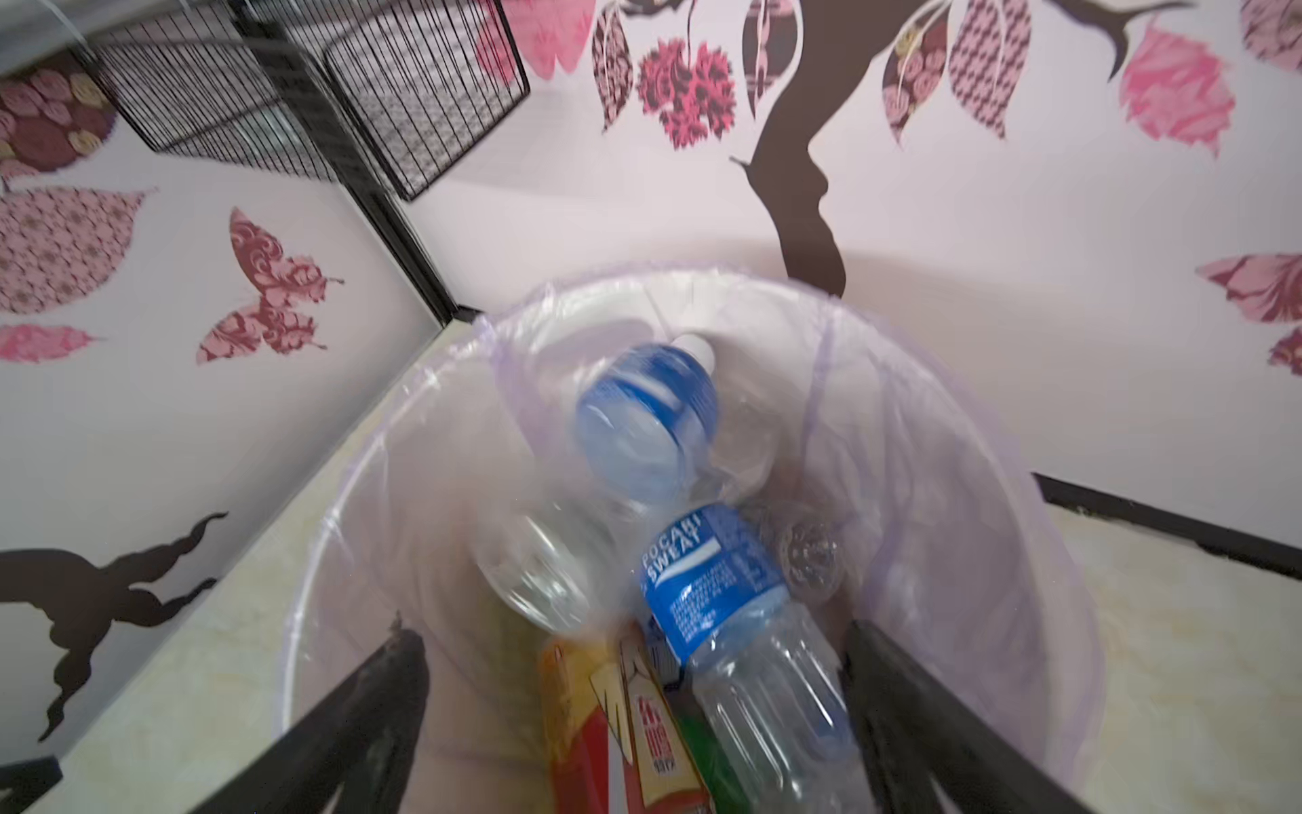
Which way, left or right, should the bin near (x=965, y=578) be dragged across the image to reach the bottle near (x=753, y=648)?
left

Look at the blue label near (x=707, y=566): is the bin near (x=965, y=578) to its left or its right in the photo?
right

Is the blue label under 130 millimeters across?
Yep.

